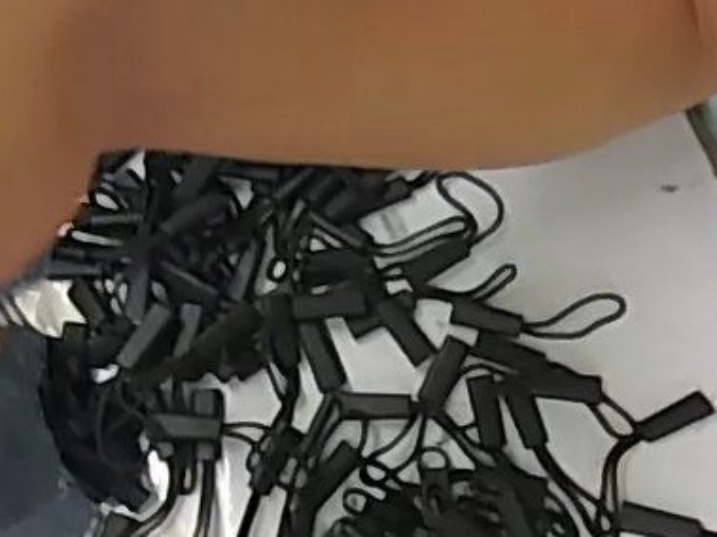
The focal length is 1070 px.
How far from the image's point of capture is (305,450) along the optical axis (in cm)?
34.3

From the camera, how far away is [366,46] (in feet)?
0.740

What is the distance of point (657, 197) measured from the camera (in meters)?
0.368

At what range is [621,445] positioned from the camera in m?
0.341

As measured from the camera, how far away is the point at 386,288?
1.181 feet

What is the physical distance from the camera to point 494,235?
1.195 ft

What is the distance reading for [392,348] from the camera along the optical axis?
355 millimetres

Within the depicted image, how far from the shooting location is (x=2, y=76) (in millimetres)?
140
